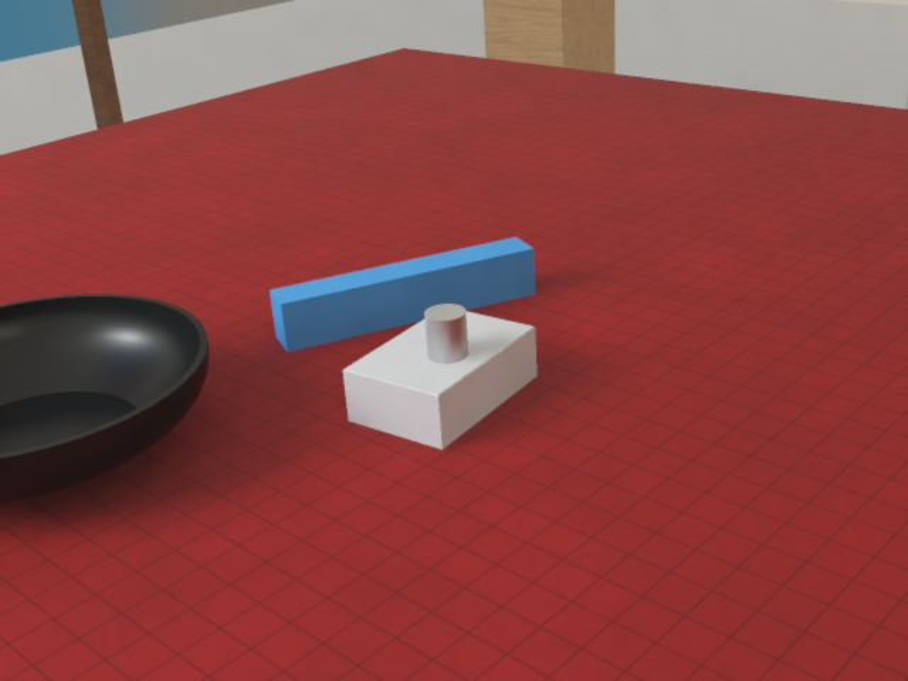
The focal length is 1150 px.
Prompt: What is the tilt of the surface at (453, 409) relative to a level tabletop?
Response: 90°

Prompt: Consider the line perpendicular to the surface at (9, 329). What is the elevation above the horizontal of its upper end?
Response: 20°

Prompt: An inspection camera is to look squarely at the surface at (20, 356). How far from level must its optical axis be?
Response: 49°

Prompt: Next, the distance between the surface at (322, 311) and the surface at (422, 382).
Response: 105 mm

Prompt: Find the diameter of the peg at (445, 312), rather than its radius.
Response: 17 mm

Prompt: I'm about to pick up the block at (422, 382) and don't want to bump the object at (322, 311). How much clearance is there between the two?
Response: 41 mm

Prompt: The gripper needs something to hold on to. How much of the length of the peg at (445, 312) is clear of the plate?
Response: 19 mm

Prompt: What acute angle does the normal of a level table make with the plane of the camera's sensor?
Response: 25°

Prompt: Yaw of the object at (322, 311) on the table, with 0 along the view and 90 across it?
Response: 68°

